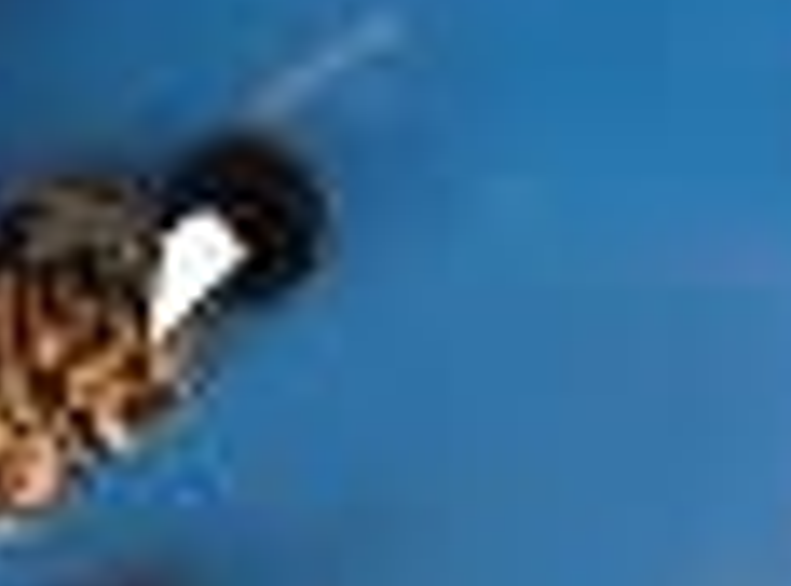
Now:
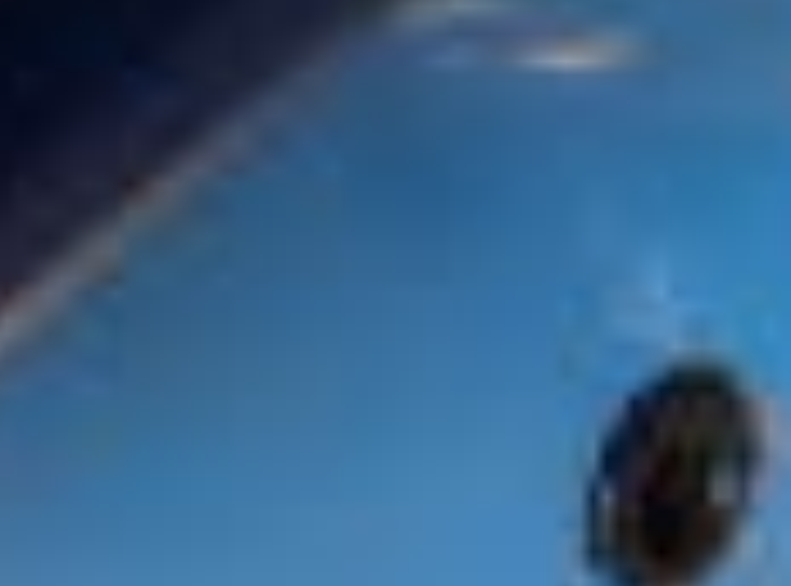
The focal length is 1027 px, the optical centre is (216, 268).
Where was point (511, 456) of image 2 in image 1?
hidden
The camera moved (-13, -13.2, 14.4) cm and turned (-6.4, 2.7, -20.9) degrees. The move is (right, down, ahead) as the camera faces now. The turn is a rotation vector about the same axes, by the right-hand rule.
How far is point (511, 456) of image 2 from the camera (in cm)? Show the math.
In image 1: hidden, so can't triangulate
Depth by eye ≈ 26.0 cm
